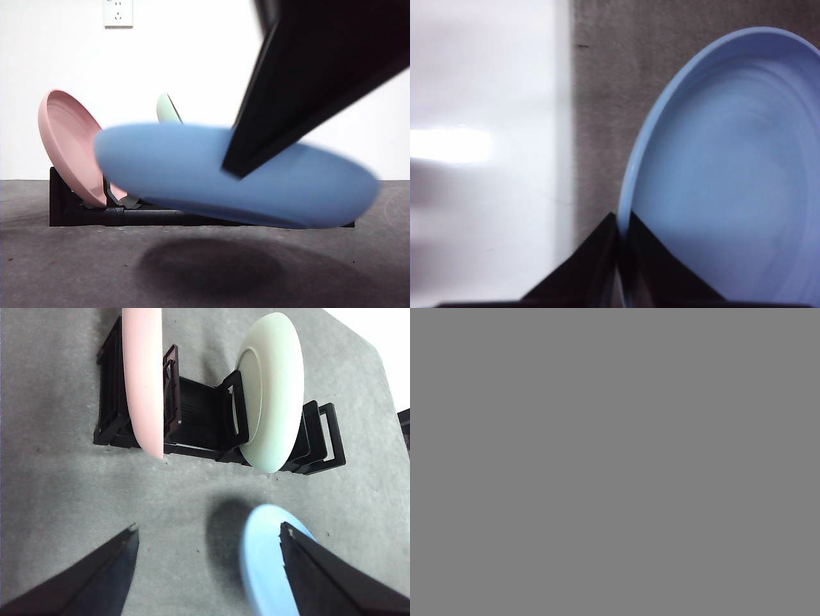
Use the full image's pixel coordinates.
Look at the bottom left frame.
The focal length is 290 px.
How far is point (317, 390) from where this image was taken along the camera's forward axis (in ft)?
2.207

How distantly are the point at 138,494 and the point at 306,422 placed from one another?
1.052ft

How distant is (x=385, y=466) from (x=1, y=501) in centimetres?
82.2

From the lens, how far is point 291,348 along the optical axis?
29.4cm

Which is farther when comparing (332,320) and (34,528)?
(332,320)

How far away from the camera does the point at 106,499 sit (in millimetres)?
323

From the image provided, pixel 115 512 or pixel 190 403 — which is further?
pixel 190 403

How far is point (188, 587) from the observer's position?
349 millimetres

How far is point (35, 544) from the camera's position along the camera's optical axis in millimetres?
273

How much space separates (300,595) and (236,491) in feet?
1.105

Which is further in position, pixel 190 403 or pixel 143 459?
pixel 190 403

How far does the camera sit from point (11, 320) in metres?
0.317

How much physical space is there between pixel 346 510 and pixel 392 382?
2.357ft

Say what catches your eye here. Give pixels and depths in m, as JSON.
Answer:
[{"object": "black rack", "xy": [205, 416], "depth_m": 0.437}, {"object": "green plate", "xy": [272, 387], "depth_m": 0.304}, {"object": "pink plate", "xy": [144, 378], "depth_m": 0.217}]

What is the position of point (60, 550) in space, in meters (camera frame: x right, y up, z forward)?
(-0.145, -0.085, 0.283)

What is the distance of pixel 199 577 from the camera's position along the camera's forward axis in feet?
1.185

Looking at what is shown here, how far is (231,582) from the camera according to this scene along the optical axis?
0.386 metres

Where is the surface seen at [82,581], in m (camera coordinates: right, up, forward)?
(-0.035, -0.033, 0.081)
